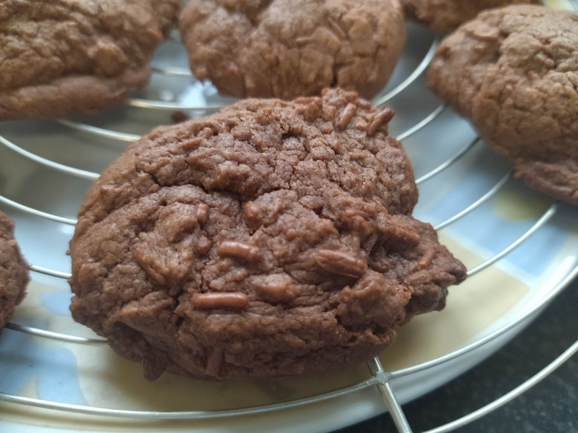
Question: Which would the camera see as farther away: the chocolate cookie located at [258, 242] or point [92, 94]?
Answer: point [92, 94]

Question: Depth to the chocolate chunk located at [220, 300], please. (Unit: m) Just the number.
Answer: 0.111

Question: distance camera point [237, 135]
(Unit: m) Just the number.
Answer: 0.125

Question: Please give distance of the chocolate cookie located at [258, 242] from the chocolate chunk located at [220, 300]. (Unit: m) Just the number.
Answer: 0.013

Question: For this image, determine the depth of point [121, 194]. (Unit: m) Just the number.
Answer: 0.123

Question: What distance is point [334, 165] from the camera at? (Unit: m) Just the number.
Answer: 0.125

